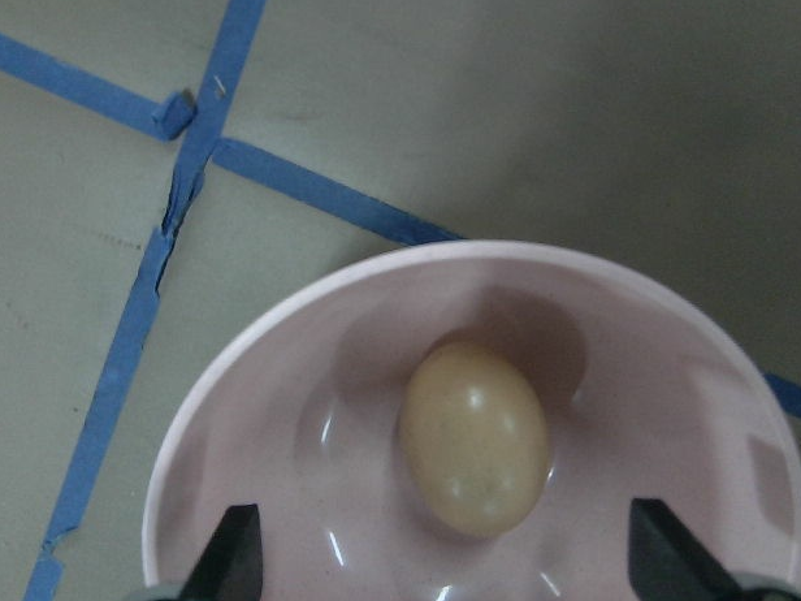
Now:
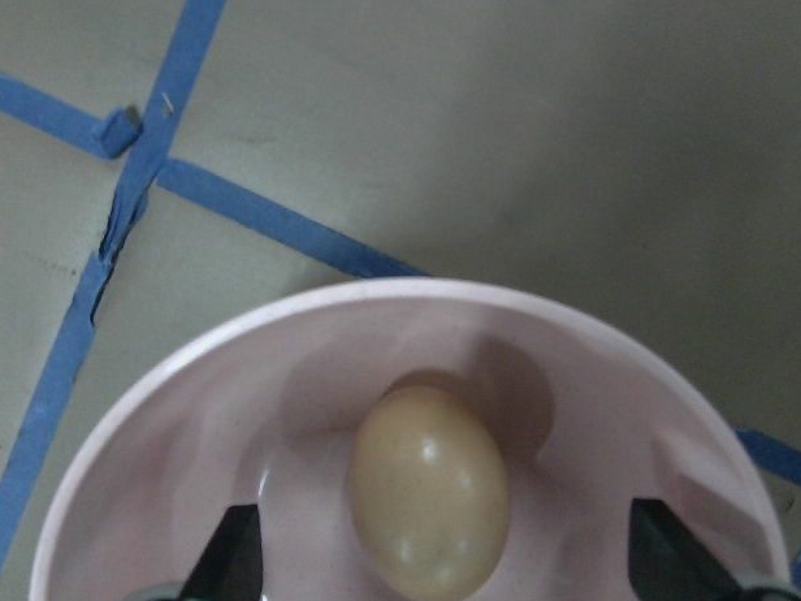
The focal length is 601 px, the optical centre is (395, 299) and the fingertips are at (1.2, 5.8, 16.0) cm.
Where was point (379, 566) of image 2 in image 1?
[433, 503]
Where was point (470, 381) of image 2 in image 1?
[509, 335]
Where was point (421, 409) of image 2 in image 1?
[466, 362]
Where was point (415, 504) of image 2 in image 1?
[465, 447]
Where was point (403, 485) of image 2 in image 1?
[454, 431]
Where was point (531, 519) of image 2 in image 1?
[566, 457]
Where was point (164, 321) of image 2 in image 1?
[223, 290]
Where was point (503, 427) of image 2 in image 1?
[541, 375]
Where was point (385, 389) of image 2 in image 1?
[429, 346]
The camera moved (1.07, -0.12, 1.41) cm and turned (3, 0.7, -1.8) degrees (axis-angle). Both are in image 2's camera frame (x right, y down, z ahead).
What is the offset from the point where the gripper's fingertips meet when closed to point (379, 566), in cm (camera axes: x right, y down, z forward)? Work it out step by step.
In image 1: (433, 503)
Lens distortion: small
Corrected for the turn = (433, 503) rotated by (-3, -0.7, 1.8) degrees = (419, 540)
Shift in x = 419 − 379 = 40 px
Pixels from centre = 419 − 395 = 24 px
Depth = (focal length × move right − pixels from centre × move ahead) ÷ shift = (601 × 1.07 − 24 × 1.41) ÷ 40 = (643.07 − 33.84) ÷ 40 = 609.23 ÷ 40 = 15.2 cm
Right of the camera = (x − centre x) × depth ÷ focal length = (379 − 395) × 15.2 ÷ 601 = -0.4 cm
Down from the camera = (y − centre y) × depth ÷ focal length = (566 − 299) × 15.2 ÷ 601 = 6.8 cm
Offset = (right, down, depth) − fingertips = (-0.4, 6.8, 15.2) − (1.2, 5.8, 16.0) = (-1.6, 1.0, -0.8) cm
Between the fingers? yes
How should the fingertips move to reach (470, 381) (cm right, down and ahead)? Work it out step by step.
In image 1: (509, 335)
Lens distortion: small
Corrected for the turn = (509, 335) rotated by (-3, -0.7, 1.8) degrees = (500, 370)
Shift in x = 500 − 470 = 30 px
Pixels from centre = 500 − 395 = 105 px
Depth = (focal length × move right − pixels from centre × move ahead) ÷ shift = (601 × 1.07 − 105 × 1.41) ÷ 30 = (643.07 − 148.05) ÷ 30 = 495.02 ÷ 30 = 16.5 cm
Right of the camera = (x − centre x) × depth ÷ focal length = (470 − 395) × 16.5 ÷ 601 = 2.1 cm
Down from the camera = (y − centre y) × depth ÷ focal length = (381 − 299) × 16.5 ÷ 601 = 2.3 cm
Offset = (right, down, depth) − fingertips = (2.1, 2.3, 16.5) − (1.2, 5.8, 16.0) = (0.9, -3.5, 0.5) cm
Between the fingers? no
